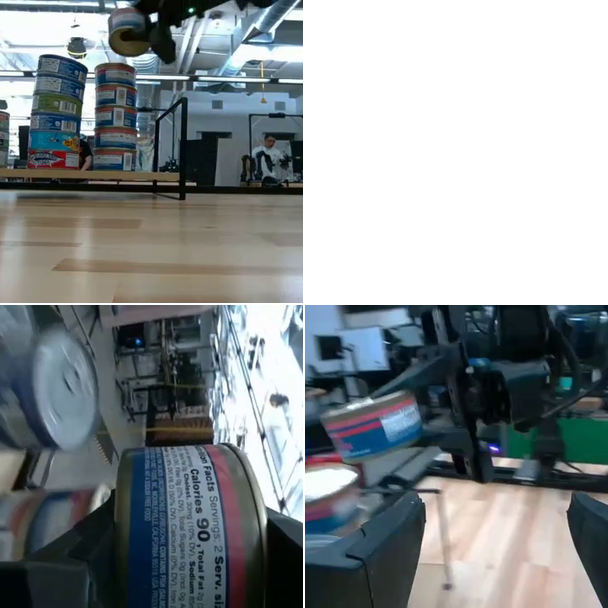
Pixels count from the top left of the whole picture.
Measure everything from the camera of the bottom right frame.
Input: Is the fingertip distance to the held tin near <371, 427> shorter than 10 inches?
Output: yes
